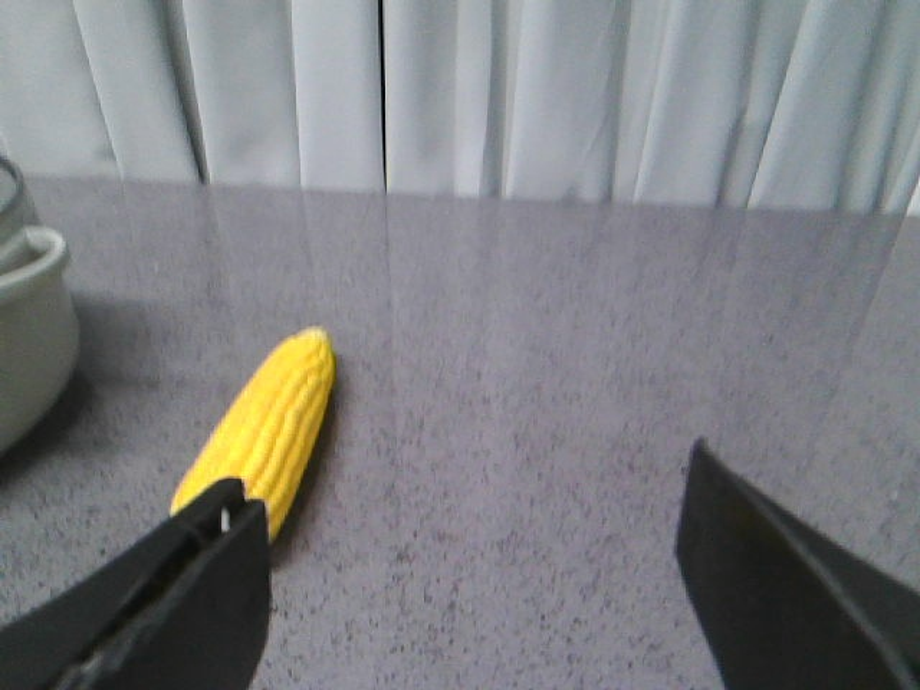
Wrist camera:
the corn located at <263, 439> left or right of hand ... left
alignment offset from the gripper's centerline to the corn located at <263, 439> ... left: 101 mm, down: 106 mm
